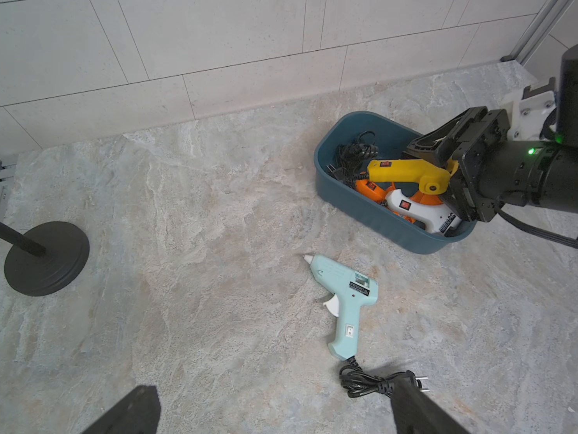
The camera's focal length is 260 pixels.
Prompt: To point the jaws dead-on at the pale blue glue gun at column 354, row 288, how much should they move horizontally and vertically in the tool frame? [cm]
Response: right by 10.3 centimetres, down by 11.9 centimetres

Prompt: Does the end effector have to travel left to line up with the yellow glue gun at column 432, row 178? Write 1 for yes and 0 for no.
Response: 0

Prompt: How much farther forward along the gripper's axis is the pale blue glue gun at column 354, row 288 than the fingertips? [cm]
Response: 22.6 centimetres

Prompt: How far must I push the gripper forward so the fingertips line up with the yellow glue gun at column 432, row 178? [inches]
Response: 11.2 inches

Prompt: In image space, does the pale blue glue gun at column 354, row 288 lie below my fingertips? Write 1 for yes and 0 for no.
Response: 0

